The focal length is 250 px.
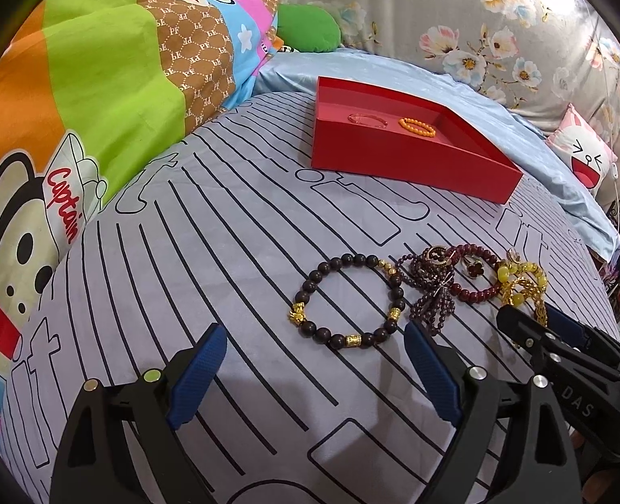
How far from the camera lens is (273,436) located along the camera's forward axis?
0.287 ft

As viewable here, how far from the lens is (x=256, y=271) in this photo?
0.471ft

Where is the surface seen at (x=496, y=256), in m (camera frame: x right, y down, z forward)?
(0.158, 0.004, 0.168)

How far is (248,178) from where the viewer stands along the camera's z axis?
20.1 centimetres

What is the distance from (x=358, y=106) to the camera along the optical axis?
369 mm

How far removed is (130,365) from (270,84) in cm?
50.6

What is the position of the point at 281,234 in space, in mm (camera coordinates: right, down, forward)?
(-19, -12, 163)

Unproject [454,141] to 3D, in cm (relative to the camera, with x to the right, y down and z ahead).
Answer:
(23.7, -18.3, 33.0)

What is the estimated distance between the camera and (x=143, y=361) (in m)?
0.098

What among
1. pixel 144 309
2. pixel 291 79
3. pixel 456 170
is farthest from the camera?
pixel 291 79

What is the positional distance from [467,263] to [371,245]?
79mm

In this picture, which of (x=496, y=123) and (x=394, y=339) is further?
(x=496, y=123)

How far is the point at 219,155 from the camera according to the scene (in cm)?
22.2

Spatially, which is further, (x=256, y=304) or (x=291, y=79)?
(x=291, y=79)

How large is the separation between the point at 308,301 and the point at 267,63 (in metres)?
0.564

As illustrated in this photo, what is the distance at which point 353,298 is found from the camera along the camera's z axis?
0.456ft

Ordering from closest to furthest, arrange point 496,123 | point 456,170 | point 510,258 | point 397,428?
point 397,428 → point 510,258 → point 456,170 → point 496,123

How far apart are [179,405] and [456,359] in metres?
0.099

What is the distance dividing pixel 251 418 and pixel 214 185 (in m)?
0.171

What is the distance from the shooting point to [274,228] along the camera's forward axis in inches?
6.54

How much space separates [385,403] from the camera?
101mm

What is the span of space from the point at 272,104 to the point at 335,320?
35.6cm

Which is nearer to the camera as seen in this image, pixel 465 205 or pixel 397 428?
pixel 397 428
